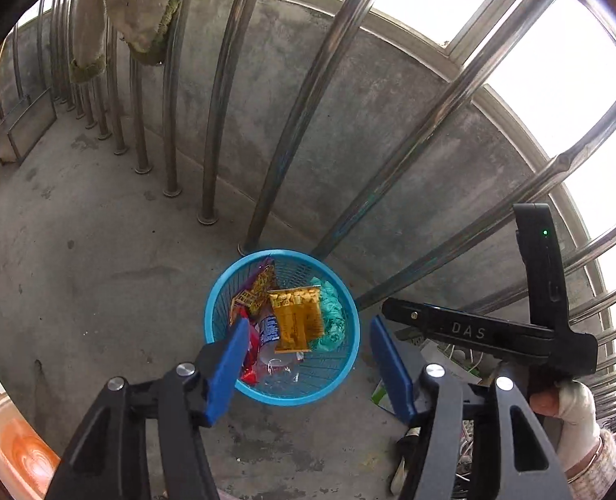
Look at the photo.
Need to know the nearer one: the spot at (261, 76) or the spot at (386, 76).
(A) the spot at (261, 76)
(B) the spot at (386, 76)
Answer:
B
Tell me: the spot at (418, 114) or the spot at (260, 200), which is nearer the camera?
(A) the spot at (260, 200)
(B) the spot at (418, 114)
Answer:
B
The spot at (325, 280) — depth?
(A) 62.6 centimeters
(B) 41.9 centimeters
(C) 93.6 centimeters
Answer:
B
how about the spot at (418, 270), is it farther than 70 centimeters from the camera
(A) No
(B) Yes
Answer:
A
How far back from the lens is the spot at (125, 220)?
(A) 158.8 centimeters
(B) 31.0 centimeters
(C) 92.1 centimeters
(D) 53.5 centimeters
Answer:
D
